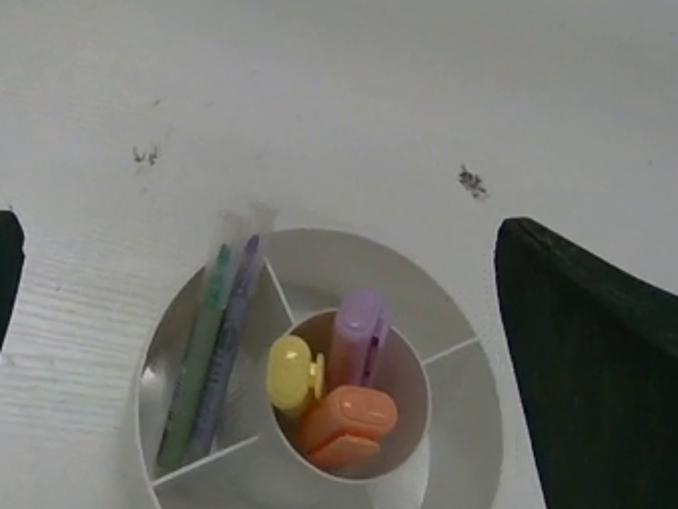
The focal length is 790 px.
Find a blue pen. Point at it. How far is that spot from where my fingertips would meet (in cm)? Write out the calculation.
Where the fingertips would meet: at (253, 230), depth: about 14.9 cm
Blue pen: at (247, 269), depth: about 32.0 cm
Ahead = object depth - fingertip depth = 32.0 - 14.9 = 17.1 cm
Right of the fingertips: about -0.9 cm
Down from the fingertips: about 3.6 cm
Distance = sqrt(ahead^2 + right^2 + down^2) = sqrt(17.1^2 + (-0.9)^2 + 3.6^2) = 17.5 cm
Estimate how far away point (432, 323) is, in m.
0.343
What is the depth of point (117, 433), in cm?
36.0
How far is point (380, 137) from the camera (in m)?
0.478
